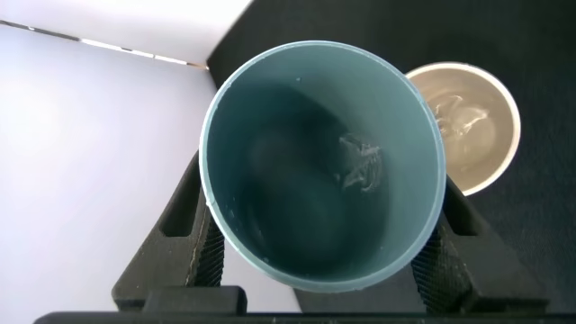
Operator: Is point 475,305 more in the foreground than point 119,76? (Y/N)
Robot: Y
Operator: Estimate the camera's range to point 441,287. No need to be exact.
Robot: The distance between the lens and point 441,287 is 81 millimetres.
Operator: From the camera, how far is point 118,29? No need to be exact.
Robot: Looking through the camera, point 118,29 is about 378 millimetres away.
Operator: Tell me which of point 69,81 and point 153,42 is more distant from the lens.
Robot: Out of point 69,81 and point 153,42, the one further from the camera is point 153,42.
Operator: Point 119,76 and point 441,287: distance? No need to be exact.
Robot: The direct distance between point 119,76 and point 441,287 works out to 424 millimetres.
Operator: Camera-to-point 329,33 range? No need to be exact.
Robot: Seen from the camera, point 329,33 lies at a depth of 330 millimetres.
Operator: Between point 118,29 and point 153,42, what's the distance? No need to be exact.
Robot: Between point 118,29 and point 153,42, the distance is 47 millimetres.
